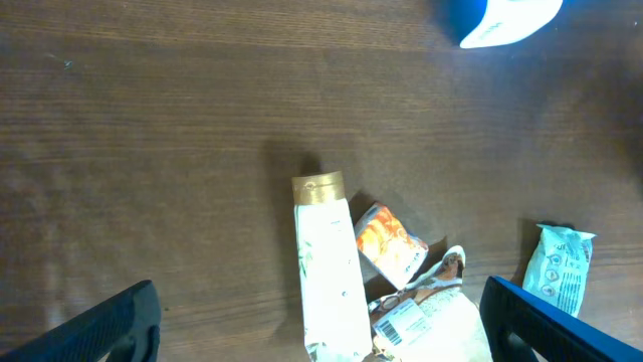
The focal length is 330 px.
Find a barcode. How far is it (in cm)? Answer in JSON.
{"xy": [387, 328], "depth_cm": 32.1}
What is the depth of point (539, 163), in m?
0.398
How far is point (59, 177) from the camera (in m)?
0.281
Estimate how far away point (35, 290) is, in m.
0.279
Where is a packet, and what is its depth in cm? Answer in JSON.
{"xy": [555, 282], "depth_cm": 37.3}
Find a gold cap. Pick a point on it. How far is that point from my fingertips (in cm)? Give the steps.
Where the fingertips would meet: pixel (319, 297), depth ≈ 9.5 cm
Gold cap: pixel (317, 189), depth ≈ 28.8 cm
Ahead = object depth − fingertip depth = 28.8 − 9.5 = 19.3 cm
Right of the fingertips ≈ -0.3 cm
Down from the fingertips ≈ -2.7 cm
Total distance = √(ahead² + right² + down²) = √(19.3² + (-0.3)² + (-2.7)²) = 19.5 cm
